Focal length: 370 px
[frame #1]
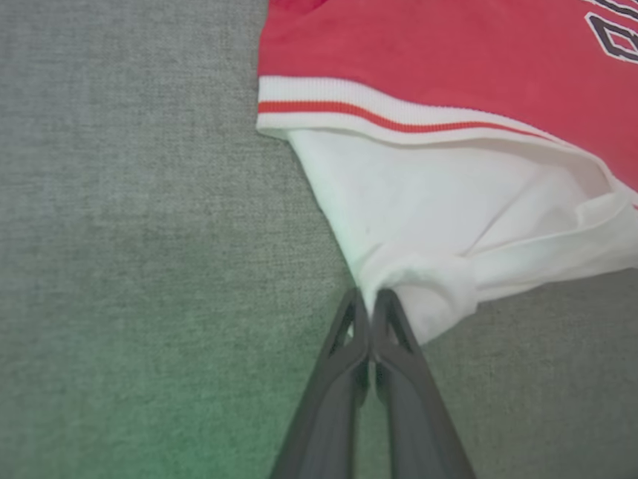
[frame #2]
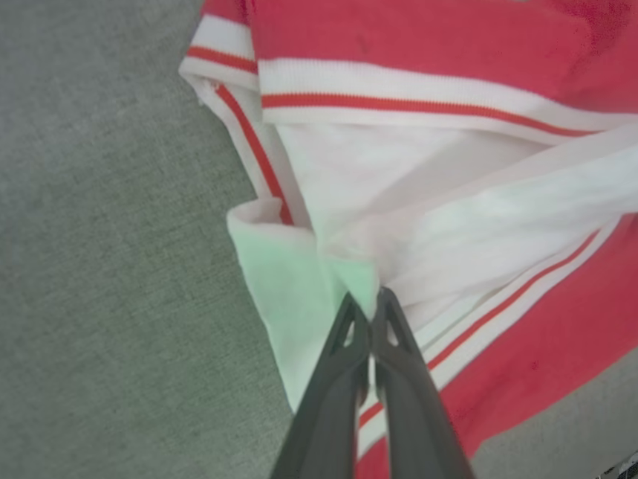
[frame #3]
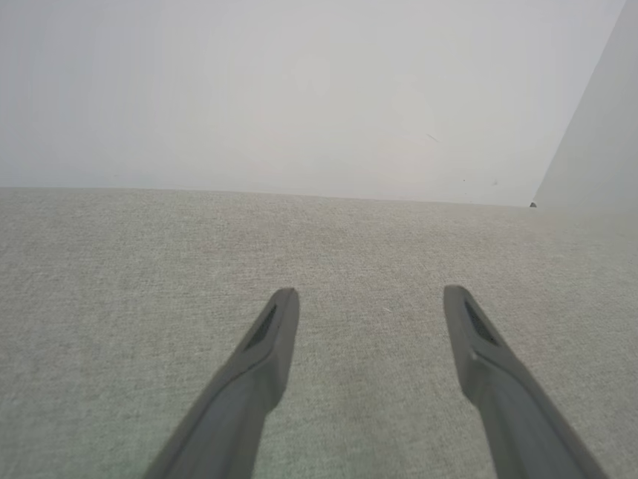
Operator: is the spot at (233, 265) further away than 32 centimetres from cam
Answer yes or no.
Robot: no
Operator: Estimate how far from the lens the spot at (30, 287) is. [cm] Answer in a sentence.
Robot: It's 22.8 centimetres away.
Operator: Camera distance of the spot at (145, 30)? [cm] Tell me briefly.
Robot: 38.8 centimetres from the camera.
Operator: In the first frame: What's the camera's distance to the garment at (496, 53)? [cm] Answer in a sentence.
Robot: I'd estimate 14.7 centimetres.
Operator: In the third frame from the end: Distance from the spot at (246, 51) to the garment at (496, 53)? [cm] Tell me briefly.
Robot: Somewhere around 10.4 centimetres.
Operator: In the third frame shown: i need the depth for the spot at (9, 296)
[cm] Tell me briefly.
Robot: Depth: 22.1 centimetres.
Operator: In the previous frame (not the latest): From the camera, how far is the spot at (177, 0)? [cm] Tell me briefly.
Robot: Roughly 13.0 centimetres from the viewpoint.
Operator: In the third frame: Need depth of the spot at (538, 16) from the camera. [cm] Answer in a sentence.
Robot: I'd say 44.2 centimetres.
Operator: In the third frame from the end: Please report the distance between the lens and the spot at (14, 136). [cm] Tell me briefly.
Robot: Approximately 13.4 centimetres.
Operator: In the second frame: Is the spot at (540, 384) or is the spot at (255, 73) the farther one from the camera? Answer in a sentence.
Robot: The more distant is the spot at (540, 384).
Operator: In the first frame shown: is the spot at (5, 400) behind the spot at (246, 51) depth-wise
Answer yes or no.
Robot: no
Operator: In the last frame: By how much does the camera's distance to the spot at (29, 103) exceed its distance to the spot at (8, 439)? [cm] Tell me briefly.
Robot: 25.6 centimetres behind.
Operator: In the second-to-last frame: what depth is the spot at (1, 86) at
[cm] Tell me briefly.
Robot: Somewhere near 13.1 centimetres.
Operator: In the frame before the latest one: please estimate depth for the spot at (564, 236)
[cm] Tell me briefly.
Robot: 14.4 centimetres or so.
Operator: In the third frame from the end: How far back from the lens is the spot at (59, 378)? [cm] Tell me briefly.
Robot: Approximately 11.6 centimetres.
